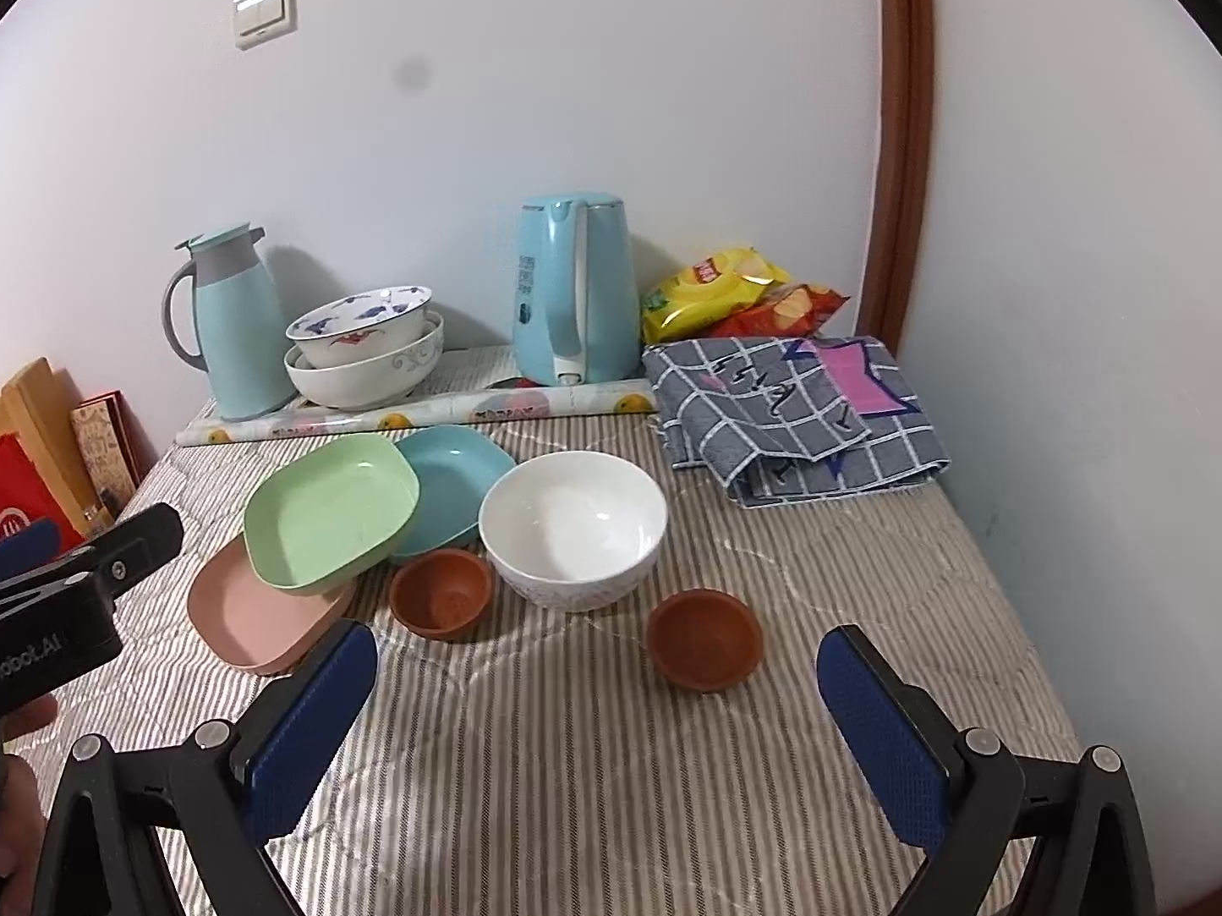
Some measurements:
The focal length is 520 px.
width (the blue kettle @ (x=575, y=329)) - 0.126 meters
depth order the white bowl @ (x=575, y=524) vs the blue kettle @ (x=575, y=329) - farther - the blue kettle
